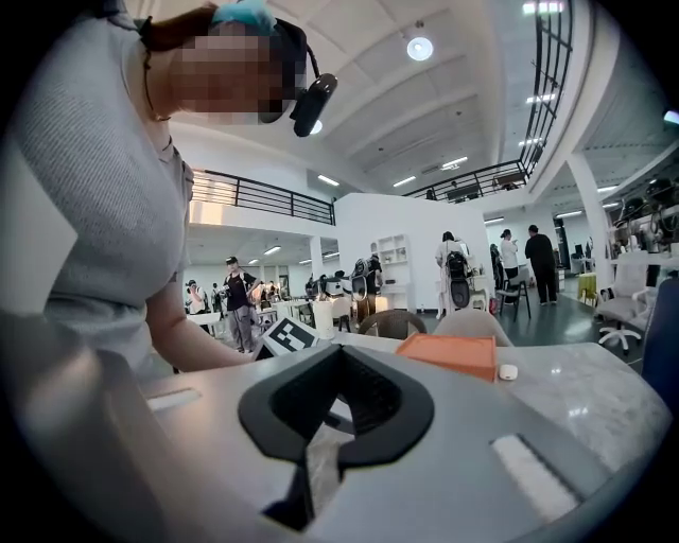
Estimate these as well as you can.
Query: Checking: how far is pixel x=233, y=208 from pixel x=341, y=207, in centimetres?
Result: Approximately 310.1 centimetres.
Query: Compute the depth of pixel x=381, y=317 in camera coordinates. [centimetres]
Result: I'd say 134.2 centimetres.
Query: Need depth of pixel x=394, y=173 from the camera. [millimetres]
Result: It's about 6924 millimetres away.
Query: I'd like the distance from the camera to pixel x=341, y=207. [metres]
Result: It's roughly 4.950 metres from the lens.
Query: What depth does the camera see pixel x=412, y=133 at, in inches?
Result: Close to 181.0 inches.
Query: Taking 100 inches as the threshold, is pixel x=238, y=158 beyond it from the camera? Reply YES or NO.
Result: YES
